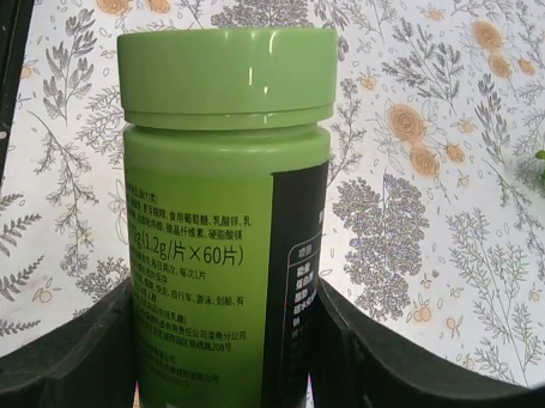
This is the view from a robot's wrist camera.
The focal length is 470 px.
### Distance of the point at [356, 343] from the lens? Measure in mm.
It's 93 millimetres away.

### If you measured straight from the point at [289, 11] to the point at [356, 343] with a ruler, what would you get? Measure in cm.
It comes to 42.4 centimetres.

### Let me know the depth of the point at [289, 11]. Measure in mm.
Depth: 461 millimetres.

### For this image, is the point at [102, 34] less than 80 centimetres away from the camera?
yes

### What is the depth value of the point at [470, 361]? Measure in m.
That's 0.379 metres.

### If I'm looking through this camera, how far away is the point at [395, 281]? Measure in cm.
38.4 centimetres from the camera.

